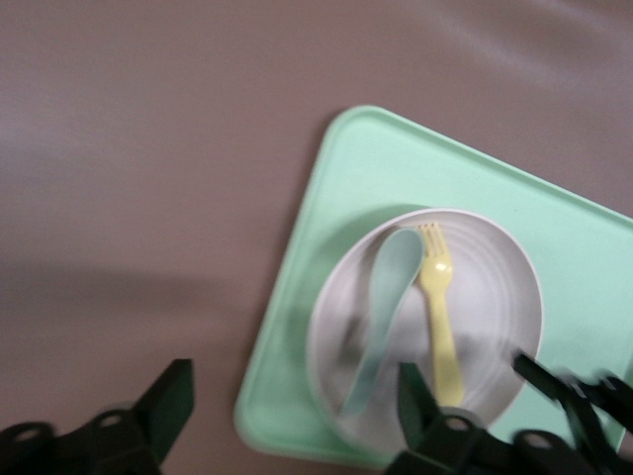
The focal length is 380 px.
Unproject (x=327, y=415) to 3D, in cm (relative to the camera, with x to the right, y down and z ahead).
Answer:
(0.6, 12.6, 27.7)

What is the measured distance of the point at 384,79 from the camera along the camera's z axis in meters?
0.29

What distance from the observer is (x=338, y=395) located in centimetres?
28.2

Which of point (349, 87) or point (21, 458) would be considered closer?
point (21, 458)

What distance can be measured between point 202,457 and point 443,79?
337 mm

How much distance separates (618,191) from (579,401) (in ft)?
0.77

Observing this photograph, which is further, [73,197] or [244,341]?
[244,341]

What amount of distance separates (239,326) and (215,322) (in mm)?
18

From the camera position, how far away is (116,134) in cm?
24.6

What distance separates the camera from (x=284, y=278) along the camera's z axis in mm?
278

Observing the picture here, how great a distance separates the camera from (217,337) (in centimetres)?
27.3

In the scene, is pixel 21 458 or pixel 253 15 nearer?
pixel 21 458

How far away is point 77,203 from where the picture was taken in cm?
24.4

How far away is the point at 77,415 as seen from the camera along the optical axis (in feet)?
0.83

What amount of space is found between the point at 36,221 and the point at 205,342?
0.436ft

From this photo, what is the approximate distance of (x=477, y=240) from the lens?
0.969ft

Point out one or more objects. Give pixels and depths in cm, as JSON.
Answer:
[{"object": "plate", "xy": [495, 308], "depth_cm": 30.5}]

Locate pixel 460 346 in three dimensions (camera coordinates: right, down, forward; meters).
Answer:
(0.111, 0.083, 0.302)
